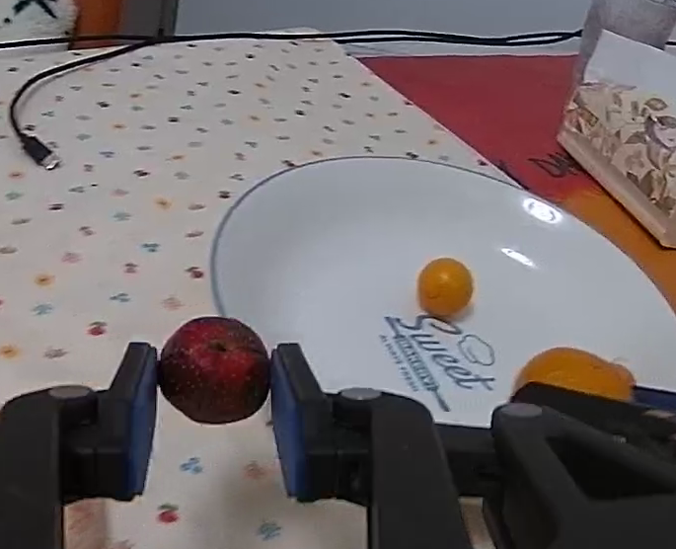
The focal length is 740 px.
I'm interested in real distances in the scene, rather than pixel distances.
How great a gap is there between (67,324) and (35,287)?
2.7cm

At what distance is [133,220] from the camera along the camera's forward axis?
339mm

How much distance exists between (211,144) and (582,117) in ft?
0.916

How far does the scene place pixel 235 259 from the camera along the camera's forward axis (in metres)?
0.281

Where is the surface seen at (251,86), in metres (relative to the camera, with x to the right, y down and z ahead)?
(-0.058, -0.128, 0.489)

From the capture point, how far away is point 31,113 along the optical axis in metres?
0.404

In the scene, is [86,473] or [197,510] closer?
[86,473]

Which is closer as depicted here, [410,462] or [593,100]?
[410,462]

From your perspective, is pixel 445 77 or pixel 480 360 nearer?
pixel 480 360

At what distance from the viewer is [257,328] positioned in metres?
0.270

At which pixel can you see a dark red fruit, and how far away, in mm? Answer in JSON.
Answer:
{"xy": [215, 370], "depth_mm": 149}

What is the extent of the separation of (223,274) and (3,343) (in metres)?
0.089

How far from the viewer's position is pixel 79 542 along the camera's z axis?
0.193 meters

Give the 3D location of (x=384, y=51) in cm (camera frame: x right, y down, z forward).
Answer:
(4.5, -19.8, 63.9)

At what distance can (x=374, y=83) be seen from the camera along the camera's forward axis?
1.778 feet

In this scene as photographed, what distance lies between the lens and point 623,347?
12.38 inches

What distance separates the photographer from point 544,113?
0.591m

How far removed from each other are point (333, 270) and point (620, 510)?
0.260 meters
